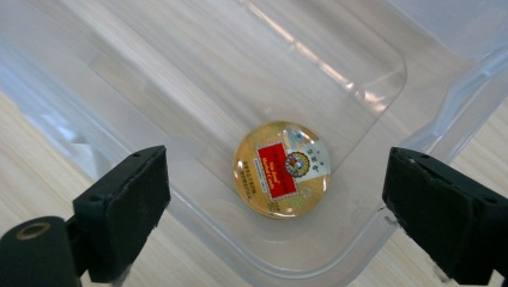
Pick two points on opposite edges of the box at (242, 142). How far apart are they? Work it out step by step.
Physical size: about 33.8 cm
Opposite edges: (52, 142), (465, 142)
Size in the image = 465 - 52 = 413 px
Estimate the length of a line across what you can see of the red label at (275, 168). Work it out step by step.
Physical size: about 3.7 cm
Opposite edges: (269, 145), (284, 196)
Size in the image = sqrt((284 - 269)^2 + (196 - 145)^2) = 53 px
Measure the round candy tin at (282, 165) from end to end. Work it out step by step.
Physical size: about 6.7 cm
Opposite edges: (282, 122), (282, 218)
Size in the image = 218 - 122 = 96 px
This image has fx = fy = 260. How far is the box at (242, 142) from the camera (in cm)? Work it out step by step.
Distance = focal length * physical size / size in the image = 260 * 33.8 / 413 = 21.3 cm
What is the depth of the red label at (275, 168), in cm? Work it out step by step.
Distance = focal length * physical size / size in the image = 260 * 3.7 / 53 = 18.2 cm
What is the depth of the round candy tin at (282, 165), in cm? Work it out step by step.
Distance = focal length * physical size / size in the image = 260 * 6.7 / 96 = 18.1 cm
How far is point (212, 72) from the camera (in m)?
0.214
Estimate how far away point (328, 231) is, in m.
0.208
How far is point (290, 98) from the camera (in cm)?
21.2
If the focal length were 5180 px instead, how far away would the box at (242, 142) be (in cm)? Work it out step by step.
Distance = focal length * physical size / size in the image = 5180 * 33.8 / 413 = 423.9 cm
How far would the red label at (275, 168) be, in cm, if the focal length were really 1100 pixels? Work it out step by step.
Distance = focal length * physical size / size in the image = 1100 * 3.7 / 53 = 76.8 cm
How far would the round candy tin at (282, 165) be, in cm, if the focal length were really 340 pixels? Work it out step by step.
Distance = focal length * physical size / size in the image = 340 * 6.7 / 96 = 23.7 cm
